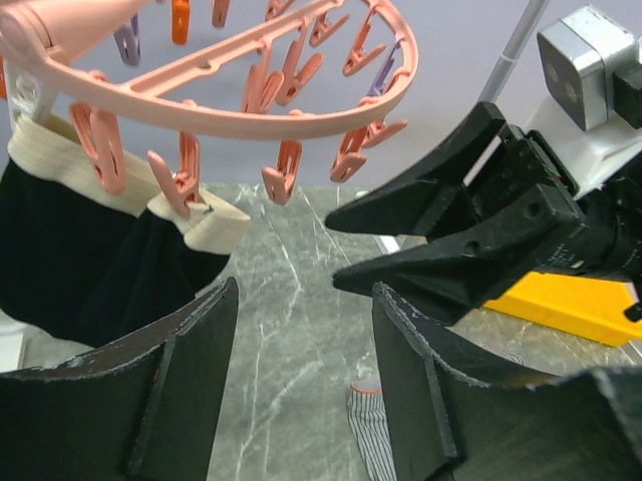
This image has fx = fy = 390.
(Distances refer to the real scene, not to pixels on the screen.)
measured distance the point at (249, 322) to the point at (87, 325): 242mm.
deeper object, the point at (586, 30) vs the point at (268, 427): The point at (268, 427).
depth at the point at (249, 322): 574mm.
